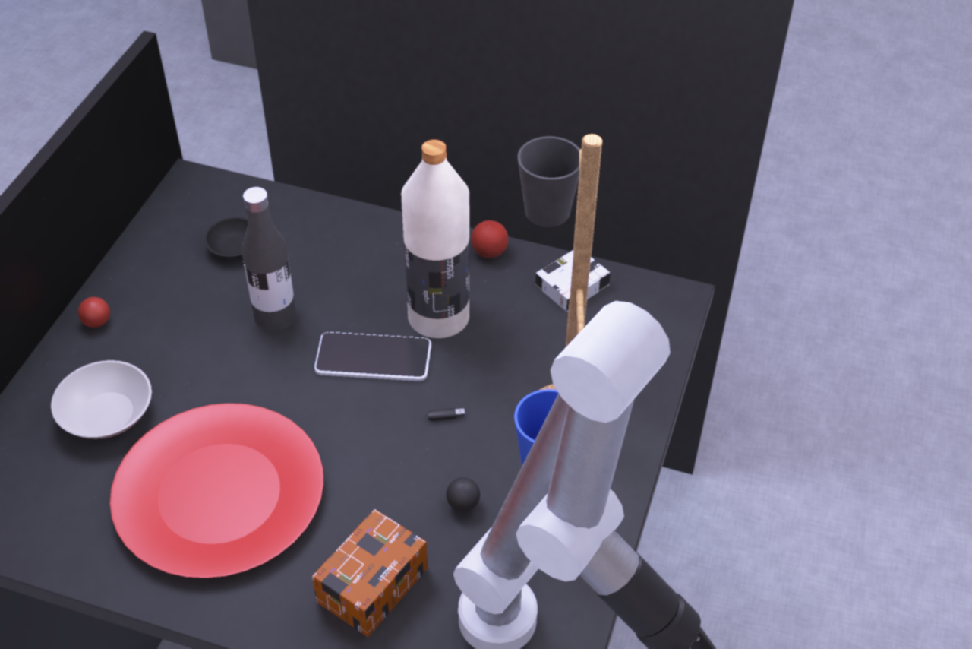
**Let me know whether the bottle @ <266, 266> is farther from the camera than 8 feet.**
Nope.

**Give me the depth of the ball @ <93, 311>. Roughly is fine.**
It's 6 feet away.

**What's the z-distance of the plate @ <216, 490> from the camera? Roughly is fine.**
About 5 feet from the camera.

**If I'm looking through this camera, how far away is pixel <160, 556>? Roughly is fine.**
5 feet, roughly.

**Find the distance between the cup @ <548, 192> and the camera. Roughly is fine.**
Its depth is about 5 feet.

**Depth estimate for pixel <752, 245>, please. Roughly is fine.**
It's about 11 feet away.

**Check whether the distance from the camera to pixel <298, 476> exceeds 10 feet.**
Nope.

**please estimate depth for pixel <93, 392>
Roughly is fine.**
It's about 6 feet away.

